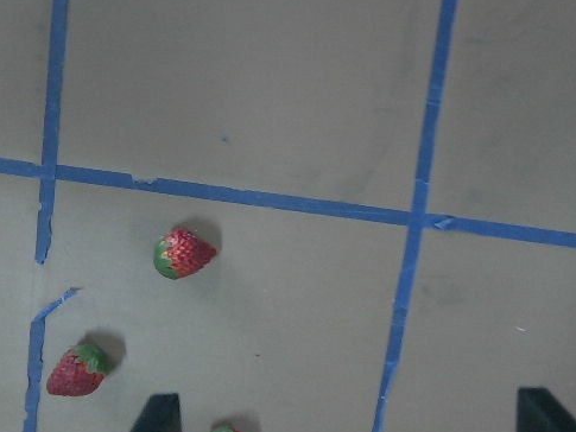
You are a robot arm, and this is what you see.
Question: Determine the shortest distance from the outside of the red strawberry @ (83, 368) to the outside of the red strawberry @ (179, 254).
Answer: 0.072 meters

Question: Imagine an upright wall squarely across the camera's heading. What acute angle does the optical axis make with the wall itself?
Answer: 10°

